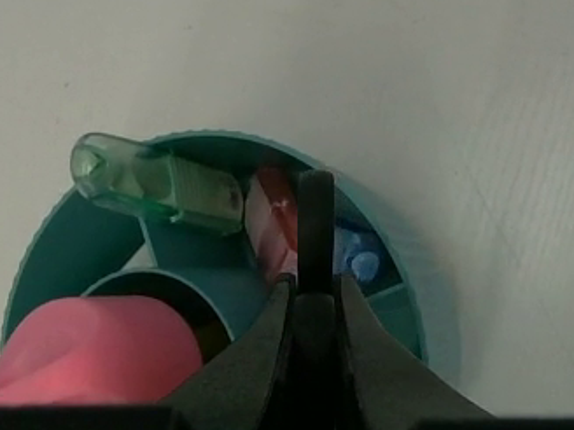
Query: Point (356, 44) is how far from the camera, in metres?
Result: Roughly 0.304 metres from the viewpoint.
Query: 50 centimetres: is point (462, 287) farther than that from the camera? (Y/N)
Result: N
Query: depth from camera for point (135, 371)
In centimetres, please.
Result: Its depth is about 15.6 centimetres.
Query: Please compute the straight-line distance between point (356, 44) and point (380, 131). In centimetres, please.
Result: Roughly 4.2 centimetres in a straight line.
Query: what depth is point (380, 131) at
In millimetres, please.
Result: Depth: 295 millimetres.
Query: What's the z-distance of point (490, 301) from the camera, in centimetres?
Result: It's roughly 27.1 centimetres from the lens.
